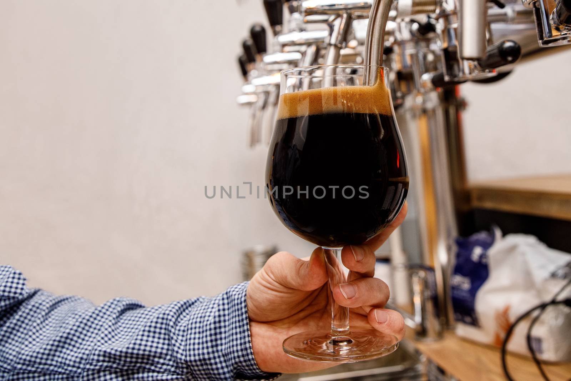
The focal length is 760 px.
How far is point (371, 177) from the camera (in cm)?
47.6
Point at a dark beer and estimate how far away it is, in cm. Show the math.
Pixel: (335, 166)
Endpoints: (331, 88), (340, 246)
Span in pixels = √((340 - 331)² + (246 - 88)²) = 158 px
Real span ≈ 10.0 cm
Distance = focal length × real span / span in pixels = 760 × 10.0 / 158 = 48.1 cm
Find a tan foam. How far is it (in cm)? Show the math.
Pixel: (337, 100)
Endpoints: (279, 105), (388, 97)
Span in pixels = √((388 - 279)² + (105 - 97)²) = 109 px
Real span ≈ 7.0 cm
Distance = focal length × real span / span in pixels = 760 × 7.0 / 109 = 48.8 cm
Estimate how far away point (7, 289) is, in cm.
72.8
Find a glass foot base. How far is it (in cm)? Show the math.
Pixel: (340, 346)
Endpoints: (283, 347), (397, 344)
Span in pixels = √((397 - 283)² + (347 - 344)²) = 114 px
Real span ≈ 7.5 cm
Distance = focal length × real span / span in pixels = 760 × 7.5 / 114 = 50.0 cm
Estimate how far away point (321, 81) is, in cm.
49.2
